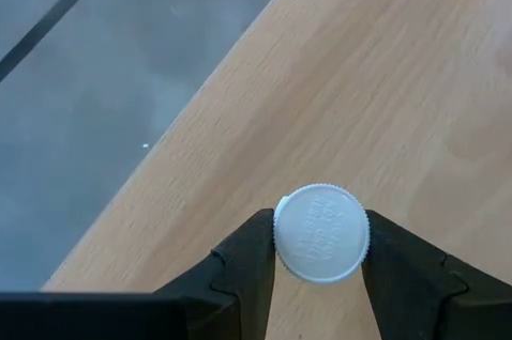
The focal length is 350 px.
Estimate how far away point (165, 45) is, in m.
1.30
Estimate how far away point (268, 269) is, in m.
0.09
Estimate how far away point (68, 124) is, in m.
1.25
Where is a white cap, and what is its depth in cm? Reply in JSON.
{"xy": [321, 217], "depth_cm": 9.6}
